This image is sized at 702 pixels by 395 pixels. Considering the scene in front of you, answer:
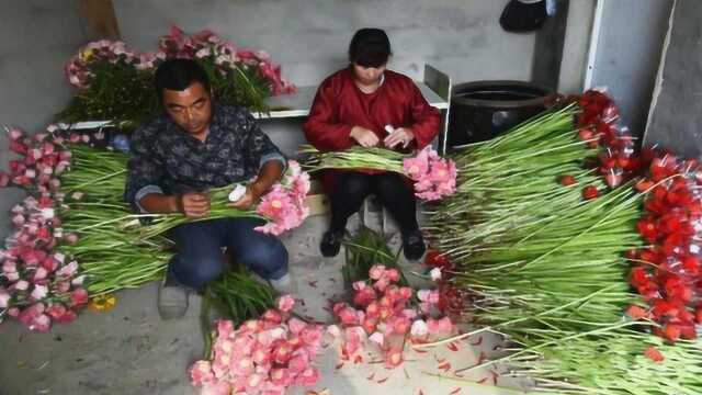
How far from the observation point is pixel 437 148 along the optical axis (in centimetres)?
276

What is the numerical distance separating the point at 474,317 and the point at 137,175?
4.03ft

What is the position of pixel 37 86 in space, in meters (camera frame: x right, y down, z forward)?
(-1.33, -0.47, 2.24)

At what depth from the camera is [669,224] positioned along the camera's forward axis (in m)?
1.45

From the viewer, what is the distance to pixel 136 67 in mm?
2332

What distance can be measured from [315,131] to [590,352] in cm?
123

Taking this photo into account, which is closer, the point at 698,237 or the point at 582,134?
the point at 698,237

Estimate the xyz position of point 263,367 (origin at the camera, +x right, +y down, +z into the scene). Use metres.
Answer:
(-0.24, 0.47, 1.48)

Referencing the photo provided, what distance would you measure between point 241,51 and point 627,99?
5.96 feet

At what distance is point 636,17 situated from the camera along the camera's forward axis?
227 centimetres

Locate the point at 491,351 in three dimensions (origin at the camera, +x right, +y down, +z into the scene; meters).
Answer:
(0.45, 0.50, 1.70)

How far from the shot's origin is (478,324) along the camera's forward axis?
1.79 m

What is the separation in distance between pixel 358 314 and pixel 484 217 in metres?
0.63

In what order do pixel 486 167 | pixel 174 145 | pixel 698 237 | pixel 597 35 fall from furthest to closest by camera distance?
pixel 597 35 > pixel 486 167 > pixel 174 145 > pixel 698 237

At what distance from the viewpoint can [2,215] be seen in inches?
81.3

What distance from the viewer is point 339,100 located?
7.04 feet

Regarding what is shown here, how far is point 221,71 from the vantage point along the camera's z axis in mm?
2354

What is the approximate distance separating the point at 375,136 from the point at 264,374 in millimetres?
995

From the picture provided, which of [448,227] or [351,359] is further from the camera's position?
[448,227]

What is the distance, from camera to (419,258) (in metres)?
2.20

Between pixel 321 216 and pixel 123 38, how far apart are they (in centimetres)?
138

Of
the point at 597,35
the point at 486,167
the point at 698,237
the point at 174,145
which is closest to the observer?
the point at 698,237

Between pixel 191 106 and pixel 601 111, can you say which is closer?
pixel 191 106
